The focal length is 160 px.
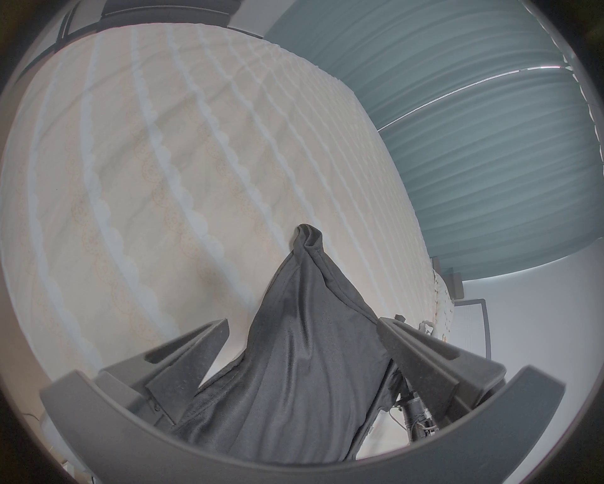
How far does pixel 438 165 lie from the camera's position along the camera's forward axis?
983 millimetres

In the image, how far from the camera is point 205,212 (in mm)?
148

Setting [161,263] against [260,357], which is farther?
[260,357]

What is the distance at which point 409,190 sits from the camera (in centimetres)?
122.8

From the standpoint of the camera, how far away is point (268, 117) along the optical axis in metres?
0.235

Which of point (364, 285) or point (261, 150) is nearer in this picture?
point (261, 150)

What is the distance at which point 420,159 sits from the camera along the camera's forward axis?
1.048 meters

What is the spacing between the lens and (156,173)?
0.118m

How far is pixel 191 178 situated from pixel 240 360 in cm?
18.9

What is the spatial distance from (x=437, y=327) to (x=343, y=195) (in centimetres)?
107.4

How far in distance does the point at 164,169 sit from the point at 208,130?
0.257 ft

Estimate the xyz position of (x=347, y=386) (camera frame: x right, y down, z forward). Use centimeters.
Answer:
(8.0, 25.0, 21.8)

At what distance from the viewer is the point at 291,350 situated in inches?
6.73

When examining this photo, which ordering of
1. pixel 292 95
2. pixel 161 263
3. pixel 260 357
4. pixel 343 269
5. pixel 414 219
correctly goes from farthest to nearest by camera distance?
pixel 414 219
pixel 292 95
pixel 343 269
pixel 260 357
pixel 161 263

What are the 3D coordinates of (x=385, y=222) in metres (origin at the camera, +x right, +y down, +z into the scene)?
(0.267, -0.059, 0.480)

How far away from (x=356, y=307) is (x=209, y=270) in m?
0.245

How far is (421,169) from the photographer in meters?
1.081

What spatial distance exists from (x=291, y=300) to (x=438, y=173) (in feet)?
4.968

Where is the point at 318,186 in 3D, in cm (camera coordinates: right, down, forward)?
(3.0, -9.8, 28.0)

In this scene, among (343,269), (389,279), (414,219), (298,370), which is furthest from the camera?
(414,219)

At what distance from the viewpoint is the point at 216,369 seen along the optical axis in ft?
0.387

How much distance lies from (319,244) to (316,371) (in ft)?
0.581
